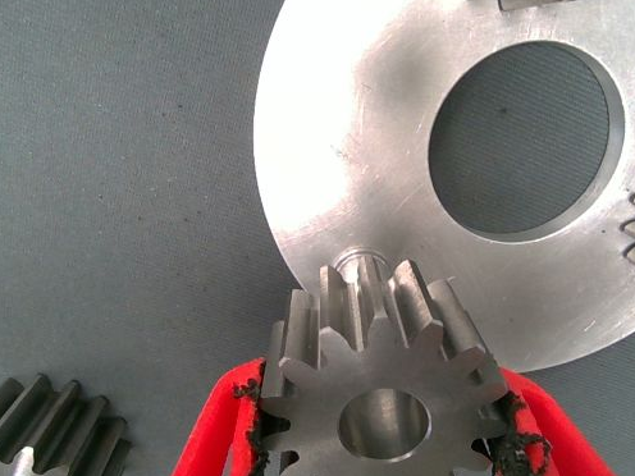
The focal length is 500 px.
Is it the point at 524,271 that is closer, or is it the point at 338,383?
the point at 338,383

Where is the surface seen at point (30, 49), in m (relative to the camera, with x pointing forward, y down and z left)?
(0.125, -0.046, 0.070)

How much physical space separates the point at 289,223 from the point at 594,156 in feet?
0.282

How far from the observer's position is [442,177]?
0.449 feet

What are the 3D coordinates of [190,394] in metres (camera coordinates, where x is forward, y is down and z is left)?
(0.160, 0.051, 0.041)

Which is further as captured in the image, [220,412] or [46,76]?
[46,76]

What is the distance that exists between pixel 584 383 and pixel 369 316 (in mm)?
124

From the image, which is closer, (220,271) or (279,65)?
(279,65)

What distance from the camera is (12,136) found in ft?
0.431

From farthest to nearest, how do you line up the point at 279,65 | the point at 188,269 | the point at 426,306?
the point at 188,269, the point at 279,65, the point at 426,306

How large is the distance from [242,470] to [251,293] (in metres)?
0.080

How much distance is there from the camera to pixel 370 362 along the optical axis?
0.254 feet

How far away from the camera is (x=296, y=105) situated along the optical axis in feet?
0.406

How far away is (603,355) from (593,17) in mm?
104

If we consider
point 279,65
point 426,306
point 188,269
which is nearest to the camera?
point 426,306

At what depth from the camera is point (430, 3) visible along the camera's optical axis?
116mm

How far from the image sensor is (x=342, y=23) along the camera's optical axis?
118 mm

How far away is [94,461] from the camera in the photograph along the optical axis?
0.476 ft

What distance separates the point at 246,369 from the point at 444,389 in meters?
0.035

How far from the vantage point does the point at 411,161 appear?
0.422 feet

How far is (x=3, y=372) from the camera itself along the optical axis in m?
0.155

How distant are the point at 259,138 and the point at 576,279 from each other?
0.320ft

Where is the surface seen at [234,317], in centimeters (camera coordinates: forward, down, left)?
(15.0, 2.4, 2.5)
